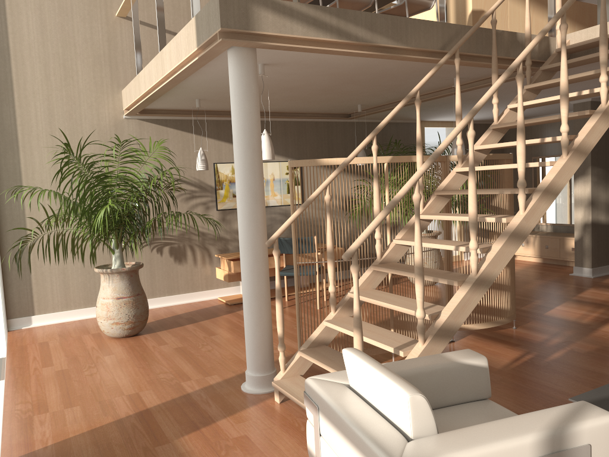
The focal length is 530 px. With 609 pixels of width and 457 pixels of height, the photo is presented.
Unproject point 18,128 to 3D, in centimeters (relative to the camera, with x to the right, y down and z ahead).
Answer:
(-319, -112, 588)

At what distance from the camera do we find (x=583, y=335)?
15.4 ft

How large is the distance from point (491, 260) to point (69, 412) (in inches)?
115

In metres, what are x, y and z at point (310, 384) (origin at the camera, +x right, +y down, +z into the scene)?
(0.03, 0.70, 2.36)

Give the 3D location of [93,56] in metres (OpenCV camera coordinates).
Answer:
(-2.49, -2.02, 6.22)

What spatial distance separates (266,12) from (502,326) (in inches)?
141

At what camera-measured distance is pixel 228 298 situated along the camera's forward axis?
6.89 metres

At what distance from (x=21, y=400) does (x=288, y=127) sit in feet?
16.0

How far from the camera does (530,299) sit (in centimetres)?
613

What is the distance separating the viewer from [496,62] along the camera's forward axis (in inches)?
172

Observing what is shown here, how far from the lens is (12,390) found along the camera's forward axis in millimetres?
4038

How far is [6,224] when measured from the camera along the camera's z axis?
5.87 m

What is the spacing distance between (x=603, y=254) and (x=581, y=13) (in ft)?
10.5

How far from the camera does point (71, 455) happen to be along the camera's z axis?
2978mm

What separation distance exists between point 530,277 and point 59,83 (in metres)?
6.57

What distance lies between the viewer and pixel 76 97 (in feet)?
20.2

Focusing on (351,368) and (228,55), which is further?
(228,55)

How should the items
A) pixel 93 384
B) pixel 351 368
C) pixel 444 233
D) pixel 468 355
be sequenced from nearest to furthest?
pixel 351 368 < pixel 468 355 < pixel 93 384 < pixel 444 233

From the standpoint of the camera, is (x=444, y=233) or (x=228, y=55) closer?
(x=228, y=55)

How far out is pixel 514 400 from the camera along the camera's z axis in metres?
3.40

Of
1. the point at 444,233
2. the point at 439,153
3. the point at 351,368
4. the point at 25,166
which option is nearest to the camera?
the point at 351,368

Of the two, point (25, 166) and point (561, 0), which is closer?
point (561, 0)

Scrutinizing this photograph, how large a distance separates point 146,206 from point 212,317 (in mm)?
1503
